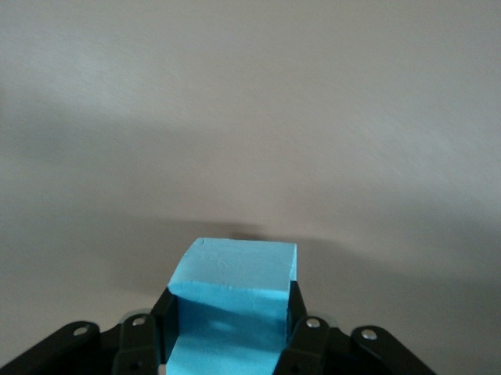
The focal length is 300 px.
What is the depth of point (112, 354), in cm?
10.4
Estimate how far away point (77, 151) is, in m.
0.23
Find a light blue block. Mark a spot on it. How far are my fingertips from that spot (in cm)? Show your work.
Where the fingertips would meet: pixel (233, 305), depth ≈ 16.4 cm
Light blue block: pixel (230, 284), depth ≈ 13.2 cm
Ahead = object depth − fingertip depth = 13.2 − 16.4 = -3.2 cm
Right of the fingertips ≈ 0.1 cm
Down from the fingertips ≈ -2.1 cm
Straight-line distance = √(ahead² + right² + down²) = √((-3.2)² + 0.1² + (-2.1)²) = 3.8 cm
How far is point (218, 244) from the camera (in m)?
0.17
